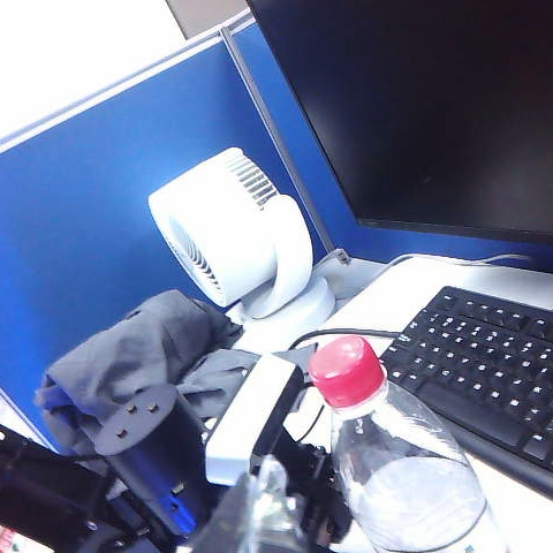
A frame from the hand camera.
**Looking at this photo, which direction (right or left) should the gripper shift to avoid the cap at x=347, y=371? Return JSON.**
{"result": "left"}

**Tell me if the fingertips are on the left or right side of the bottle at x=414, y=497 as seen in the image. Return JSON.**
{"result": "left"}

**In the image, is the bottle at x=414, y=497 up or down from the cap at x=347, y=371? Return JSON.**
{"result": "down"}

